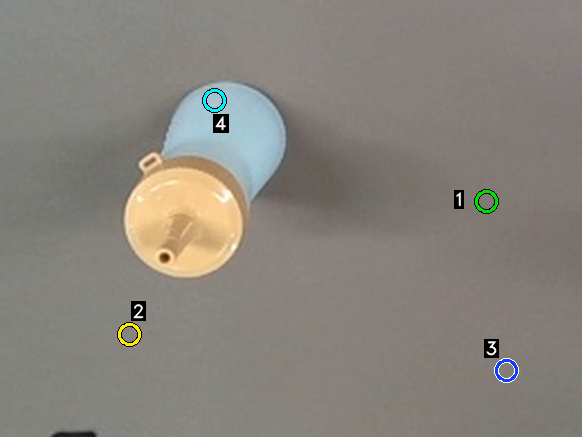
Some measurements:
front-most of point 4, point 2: Point 4.
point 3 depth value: 589mm.
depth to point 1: 550mm.
